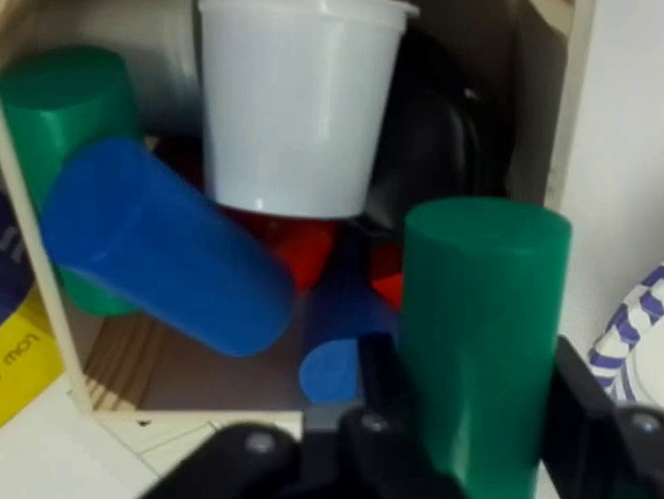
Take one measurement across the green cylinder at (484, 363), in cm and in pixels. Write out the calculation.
Actual size ≈ 2.8 cm
Opposite edges: (400, 352), (550, 372)
Size in pixels = √((550 − 400)² + (372 − 352)²) = 151 px
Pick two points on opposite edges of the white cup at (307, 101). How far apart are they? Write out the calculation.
Actual size ≈ 3.8 cm
Opposite edges: (203, 92), (384, 108)
Size in pixels = √((384 − 203)² + (108 − 92)²) = 182 px
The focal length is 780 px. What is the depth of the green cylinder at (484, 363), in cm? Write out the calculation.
Depth = focal length × actual size / size in pixels = 780 × 2.8 / 151 = 14.5 cm
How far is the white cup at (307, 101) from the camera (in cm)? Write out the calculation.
Depth = focal length × actual size / size in pixels = 780 × 3.8 / 182 = 16.3 cm
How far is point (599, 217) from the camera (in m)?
0.258
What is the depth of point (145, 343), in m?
0.241
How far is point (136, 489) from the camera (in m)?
0.350
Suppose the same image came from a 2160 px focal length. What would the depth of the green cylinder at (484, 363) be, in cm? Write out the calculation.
Depth = focal length × actual size / size in pixels = 2160 × 2.8 / 151 = 40.1 cm
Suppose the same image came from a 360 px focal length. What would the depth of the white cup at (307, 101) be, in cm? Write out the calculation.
Depth = focal length × actual size / size in pixels = 360 × 3.8 / 182 = 7.5 cm
